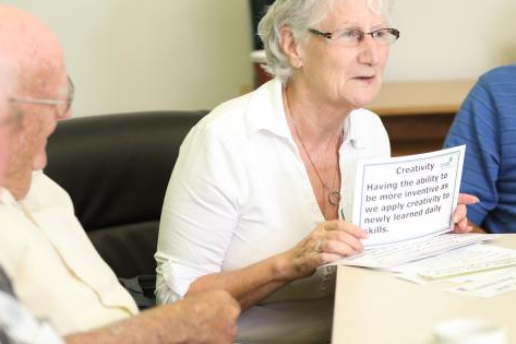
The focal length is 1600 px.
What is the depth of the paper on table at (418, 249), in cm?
217.7
